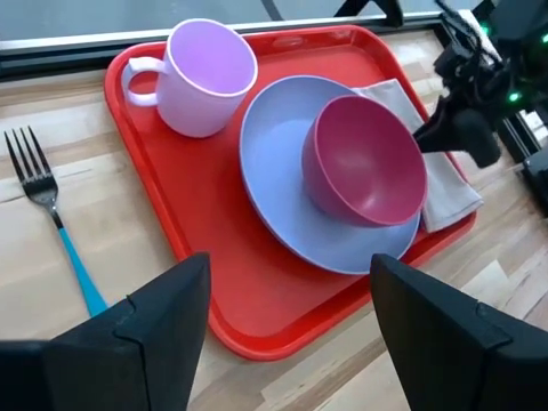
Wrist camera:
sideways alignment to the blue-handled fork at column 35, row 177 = 210 mm left
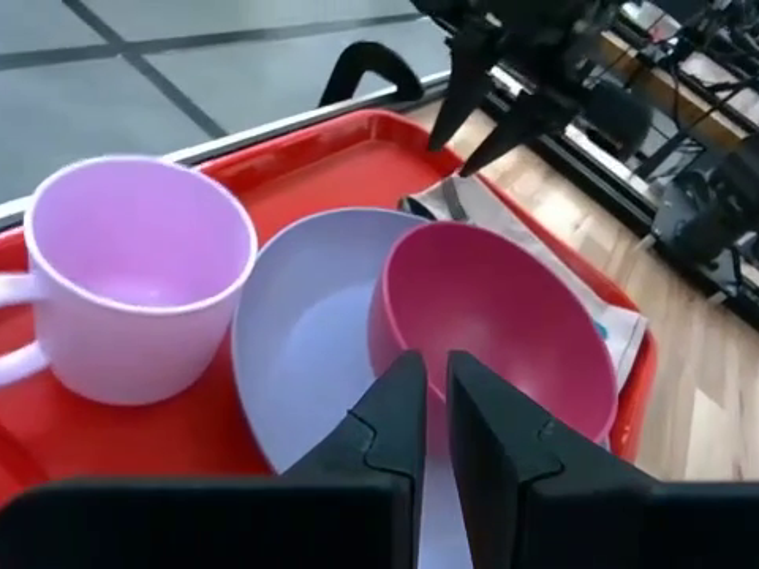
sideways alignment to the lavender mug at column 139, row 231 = 136 mm left
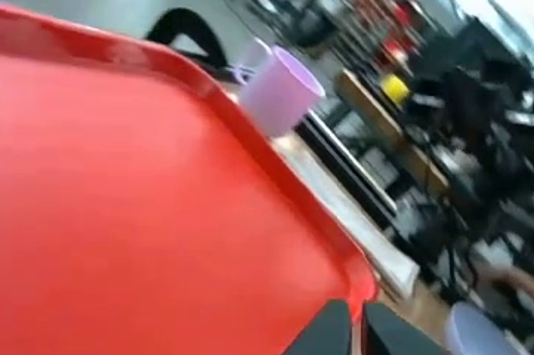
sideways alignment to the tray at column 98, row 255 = 142 mm left
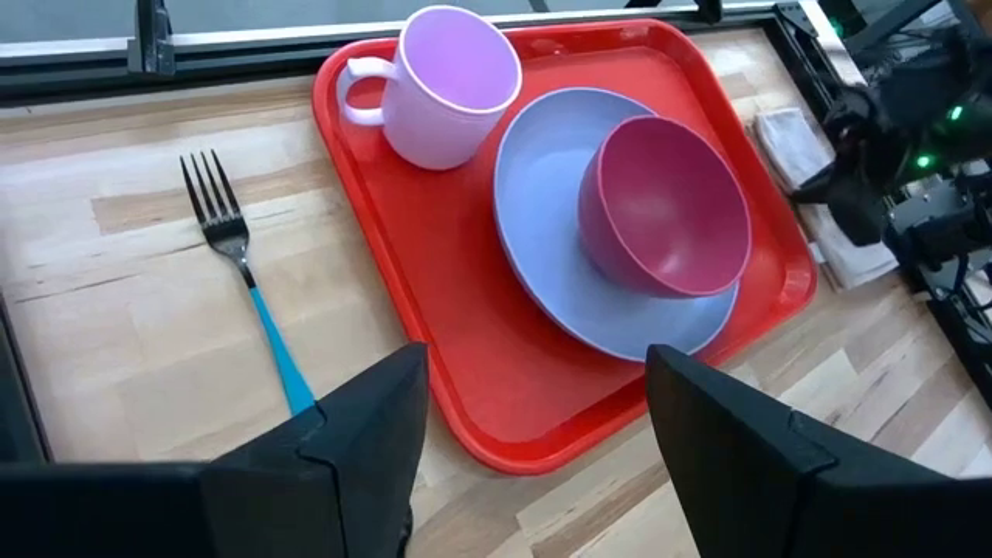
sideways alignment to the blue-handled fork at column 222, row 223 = 191 mm left
